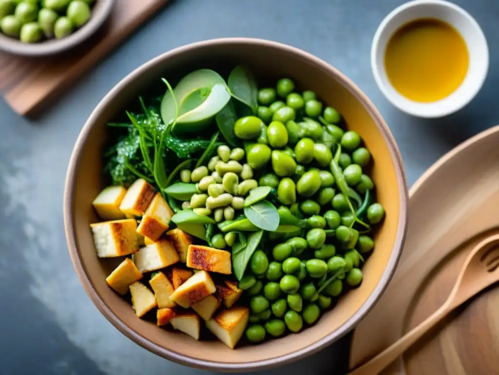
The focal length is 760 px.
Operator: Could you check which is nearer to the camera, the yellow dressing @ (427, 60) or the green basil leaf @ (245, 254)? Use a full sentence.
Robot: For the yellow dressing @ (427, 60) versus the green basil leaf @ (245, 254), closer to the camera is the green basil leaf.
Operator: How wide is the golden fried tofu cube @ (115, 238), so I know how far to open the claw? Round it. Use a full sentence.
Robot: The true width of the golden fried tofu cube @ (115, 238) is 1 in.
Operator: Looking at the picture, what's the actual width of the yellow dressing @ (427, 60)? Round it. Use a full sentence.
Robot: For the yellow dressing @ (427, 60), the width is 2 in.
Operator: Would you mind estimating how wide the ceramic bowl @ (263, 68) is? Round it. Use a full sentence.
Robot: The ceramic bowl @ (263, 68) is roughly 7 in across.
